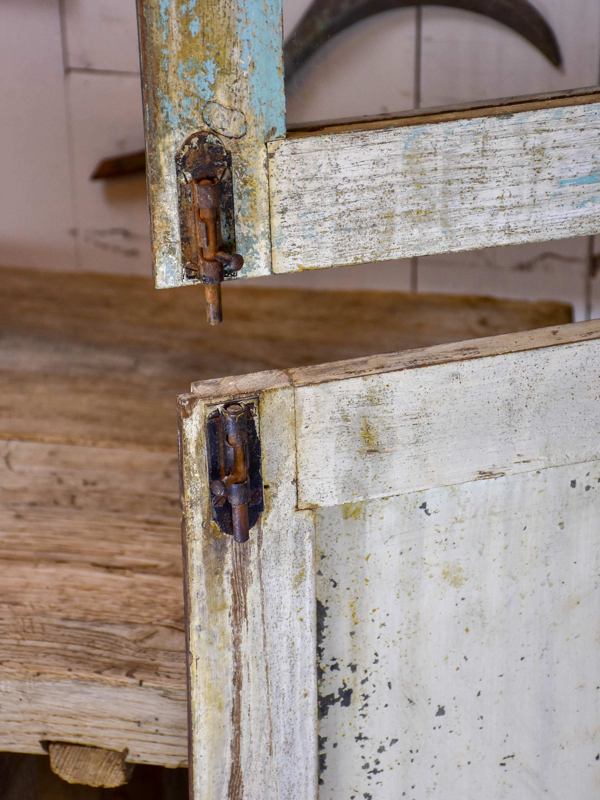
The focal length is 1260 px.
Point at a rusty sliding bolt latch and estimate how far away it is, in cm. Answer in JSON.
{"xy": [207, 216], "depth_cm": 73.5}
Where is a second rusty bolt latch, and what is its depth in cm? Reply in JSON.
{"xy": [235, 469], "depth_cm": 77.1}
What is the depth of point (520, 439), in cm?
84.4
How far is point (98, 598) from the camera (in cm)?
105.2
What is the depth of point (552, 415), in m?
0.844
